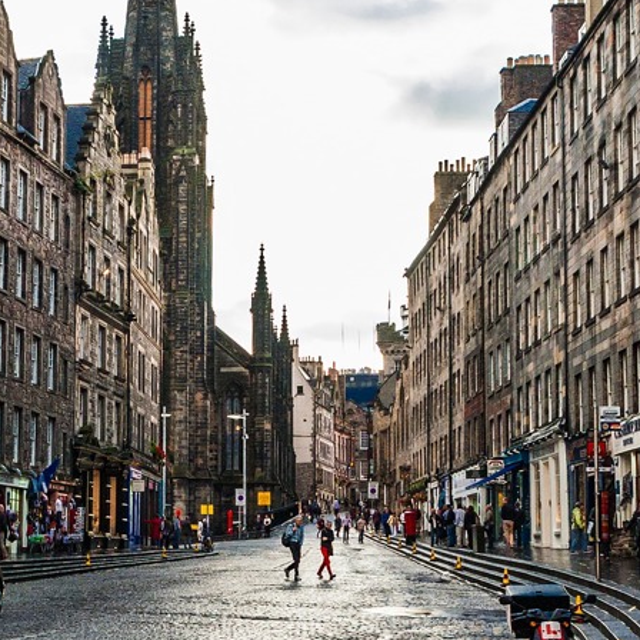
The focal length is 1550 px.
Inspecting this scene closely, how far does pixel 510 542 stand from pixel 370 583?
12719 mm

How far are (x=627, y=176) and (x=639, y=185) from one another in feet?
5.54

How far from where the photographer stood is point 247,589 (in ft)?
108

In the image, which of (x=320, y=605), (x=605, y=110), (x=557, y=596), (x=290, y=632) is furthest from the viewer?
(x=605, y=110)

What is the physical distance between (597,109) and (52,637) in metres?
29.3

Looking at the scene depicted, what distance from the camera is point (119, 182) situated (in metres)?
69.7

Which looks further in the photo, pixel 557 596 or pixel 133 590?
pixel 133 590

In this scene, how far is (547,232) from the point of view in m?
53.2

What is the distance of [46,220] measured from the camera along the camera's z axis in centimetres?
5800

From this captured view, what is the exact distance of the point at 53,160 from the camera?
5877 cm

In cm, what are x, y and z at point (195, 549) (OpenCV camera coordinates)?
(-524, 960, 6528)

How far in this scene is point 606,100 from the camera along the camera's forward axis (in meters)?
43.9

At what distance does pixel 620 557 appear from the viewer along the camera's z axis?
38.7 meters

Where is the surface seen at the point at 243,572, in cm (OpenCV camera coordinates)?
(-209, 687, 4250)

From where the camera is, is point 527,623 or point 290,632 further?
point 290,632

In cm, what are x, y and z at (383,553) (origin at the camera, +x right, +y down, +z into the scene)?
(251, 921, 6155)

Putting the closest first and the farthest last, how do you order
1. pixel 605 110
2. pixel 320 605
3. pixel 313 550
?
pixel 320 605 < pixel 605 110 < pixel 313 550

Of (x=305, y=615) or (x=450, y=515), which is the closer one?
(x=305, y=615)

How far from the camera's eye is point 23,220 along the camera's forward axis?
5513cm

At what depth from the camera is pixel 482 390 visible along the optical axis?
69362 millimetres

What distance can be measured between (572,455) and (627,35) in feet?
44.4

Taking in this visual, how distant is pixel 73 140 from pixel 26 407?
717 inches

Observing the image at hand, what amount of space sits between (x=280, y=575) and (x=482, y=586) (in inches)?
291
